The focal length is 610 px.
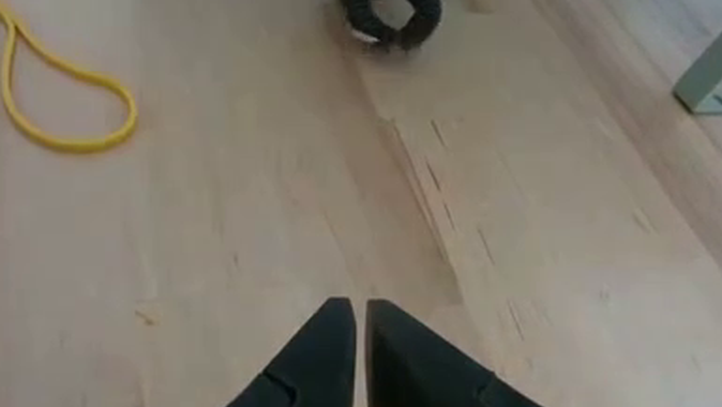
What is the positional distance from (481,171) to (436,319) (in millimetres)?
66

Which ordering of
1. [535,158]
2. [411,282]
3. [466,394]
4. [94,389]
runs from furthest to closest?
[535,158] → [411,282] → [94,389] → [466,394]

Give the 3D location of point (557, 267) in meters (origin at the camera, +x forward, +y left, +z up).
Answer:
(0.202, -0.063, -0.021)

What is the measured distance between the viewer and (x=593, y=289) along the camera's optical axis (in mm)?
201

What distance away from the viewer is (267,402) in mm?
65

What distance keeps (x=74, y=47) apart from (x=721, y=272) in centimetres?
23.7

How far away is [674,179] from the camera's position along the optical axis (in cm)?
25.4

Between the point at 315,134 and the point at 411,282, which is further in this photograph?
the point at 315,134

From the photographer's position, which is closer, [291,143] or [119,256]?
[119,256]

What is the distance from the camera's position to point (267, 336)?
0.152m

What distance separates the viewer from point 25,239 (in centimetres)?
14.5

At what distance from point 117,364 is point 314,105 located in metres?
0.111

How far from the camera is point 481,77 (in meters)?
0.253

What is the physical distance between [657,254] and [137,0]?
20.6 centimetres

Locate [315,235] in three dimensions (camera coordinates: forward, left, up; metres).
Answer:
(0.177, 0.013, -0.009)

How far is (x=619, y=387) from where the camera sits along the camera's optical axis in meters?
0.180

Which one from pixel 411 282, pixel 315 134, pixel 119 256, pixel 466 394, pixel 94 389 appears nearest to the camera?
pixel 466 394

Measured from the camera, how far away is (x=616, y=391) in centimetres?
18.0

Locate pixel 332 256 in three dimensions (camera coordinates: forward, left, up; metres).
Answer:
(0.174, 0.008, -0.015)

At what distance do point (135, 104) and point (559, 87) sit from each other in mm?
177

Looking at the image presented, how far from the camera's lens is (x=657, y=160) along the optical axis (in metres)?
0.259

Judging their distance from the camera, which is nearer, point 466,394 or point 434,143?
point 466,394
